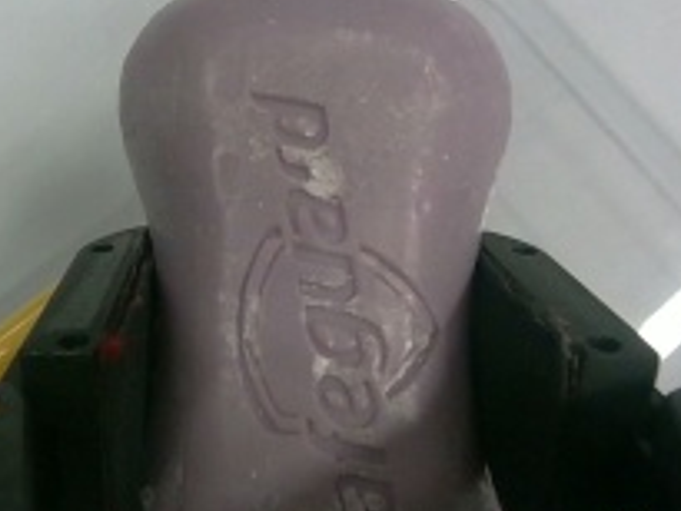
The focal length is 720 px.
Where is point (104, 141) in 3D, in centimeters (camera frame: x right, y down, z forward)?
(-5.8, -2.8, 17.1)

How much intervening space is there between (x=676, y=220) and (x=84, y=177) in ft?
0.472

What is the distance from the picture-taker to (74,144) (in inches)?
6.70

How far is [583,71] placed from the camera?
18.9 cm

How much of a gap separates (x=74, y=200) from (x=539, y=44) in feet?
0.398

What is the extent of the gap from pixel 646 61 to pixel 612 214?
1.57 inches

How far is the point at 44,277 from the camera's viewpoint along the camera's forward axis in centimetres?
16.6

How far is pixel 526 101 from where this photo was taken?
0.186m

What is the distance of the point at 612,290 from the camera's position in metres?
0.183

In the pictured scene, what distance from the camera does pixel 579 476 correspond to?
0.244 ft

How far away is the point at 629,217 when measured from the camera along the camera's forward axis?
186mm

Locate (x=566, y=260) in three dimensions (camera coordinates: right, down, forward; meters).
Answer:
(0.053, 0.001, 0.182)

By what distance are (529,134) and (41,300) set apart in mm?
124

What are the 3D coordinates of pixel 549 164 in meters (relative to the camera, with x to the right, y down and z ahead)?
(0.050, -0.022, 0.185)

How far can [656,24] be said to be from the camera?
193mm

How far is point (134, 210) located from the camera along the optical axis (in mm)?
170

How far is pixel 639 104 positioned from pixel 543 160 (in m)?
0.028

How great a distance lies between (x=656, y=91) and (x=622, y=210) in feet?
0.103
